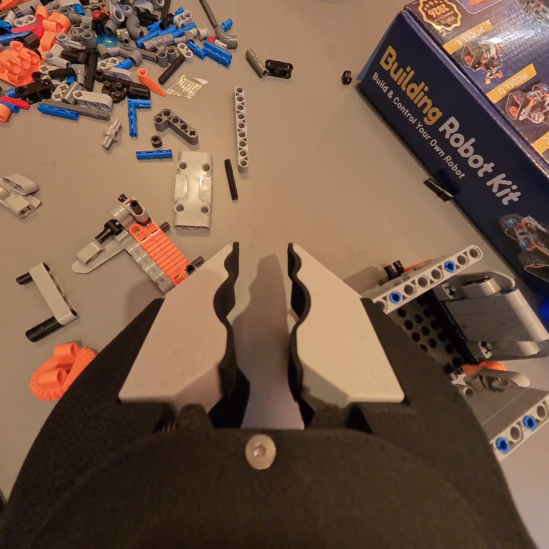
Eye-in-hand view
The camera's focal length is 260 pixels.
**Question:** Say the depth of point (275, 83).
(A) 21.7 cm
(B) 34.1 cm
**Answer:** (A)

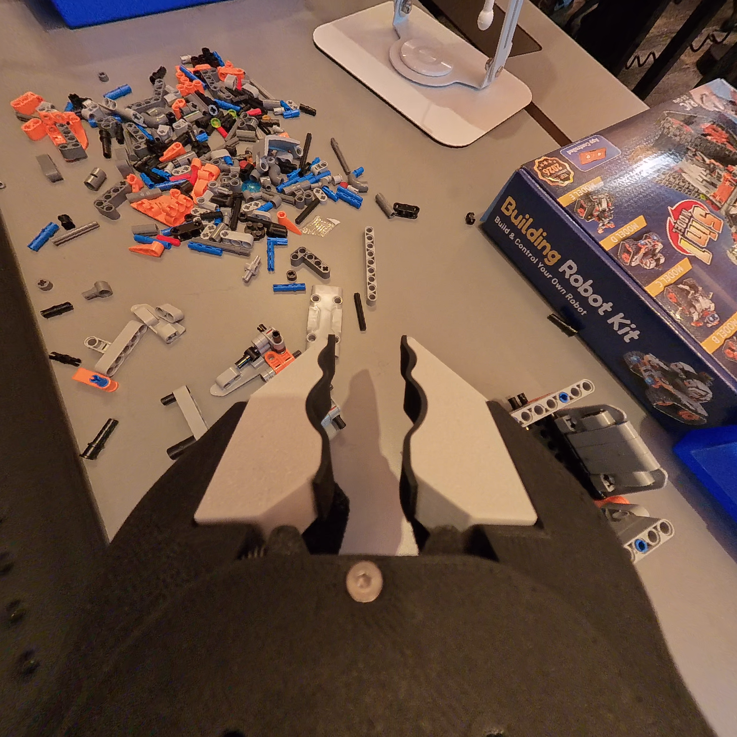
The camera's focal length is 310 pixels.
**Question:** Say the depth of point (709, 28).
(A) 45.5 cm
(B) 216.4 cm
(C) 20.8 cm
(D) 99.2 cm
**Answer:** (B)

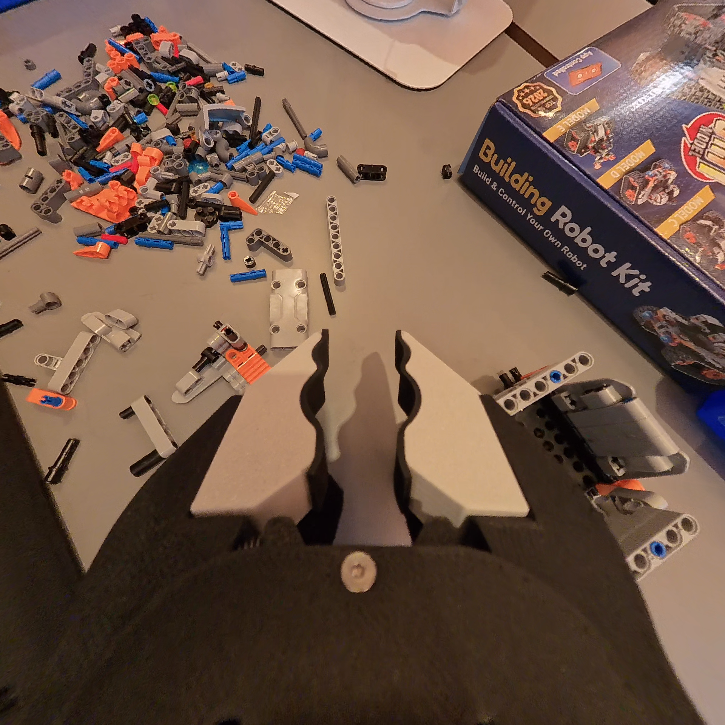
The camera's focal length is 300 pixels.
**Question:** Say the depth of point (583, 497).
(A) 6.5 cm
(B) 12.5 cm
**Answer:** (A)

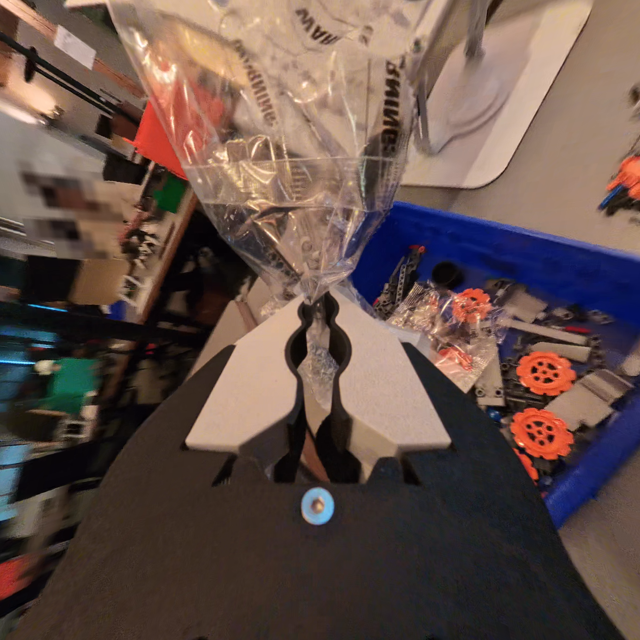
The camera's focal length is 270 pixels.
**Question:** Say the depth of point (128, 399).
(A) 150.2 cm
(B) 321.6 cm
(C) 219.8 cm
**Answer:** (C)

